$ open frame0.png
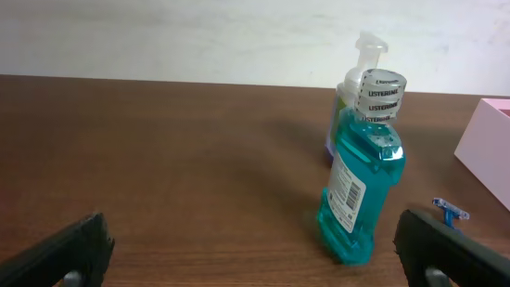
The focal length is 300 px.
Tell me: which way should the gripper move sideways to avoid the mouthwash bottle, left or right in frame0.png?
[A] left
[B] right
[A] left
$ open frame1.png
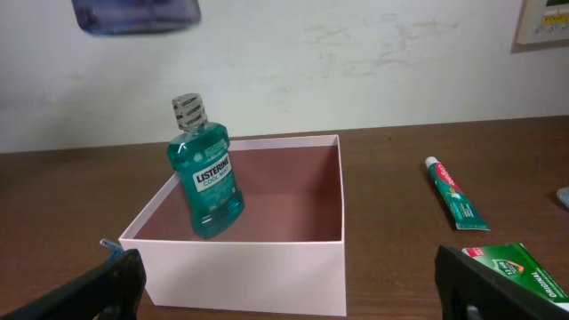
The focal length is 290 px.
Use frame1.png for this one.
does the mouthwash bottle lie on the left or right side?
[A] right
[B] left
[B] left
